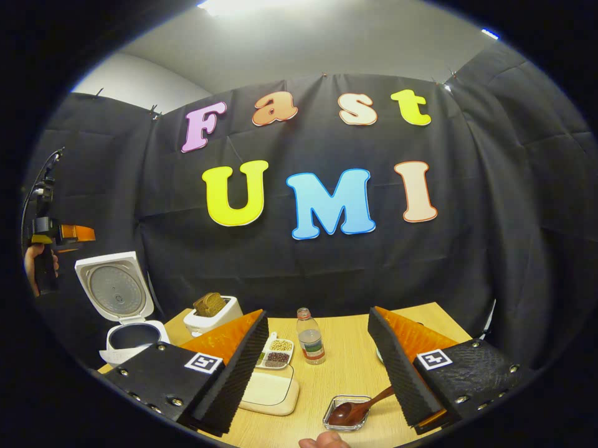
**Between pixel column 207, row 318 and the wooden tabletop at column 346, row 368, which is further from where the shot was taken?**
The more distant is pixel column 207, row 318.

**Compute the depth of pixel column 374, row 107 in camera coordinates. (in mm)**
Close to 841 mm.

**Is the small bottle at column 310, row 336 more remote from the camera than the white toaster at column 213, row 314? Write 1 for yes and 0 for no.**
0

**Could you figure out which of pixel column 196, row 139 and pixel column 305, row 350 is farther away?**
I think pixel column 196, row 139.

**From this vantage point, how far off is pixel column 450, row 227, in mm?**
741 mm.

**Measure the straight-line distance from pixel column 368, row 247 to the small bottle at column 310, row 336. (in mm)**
Looks like 512 mm.

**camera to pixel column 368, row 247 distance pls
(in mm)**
Estimated at 809 mm.

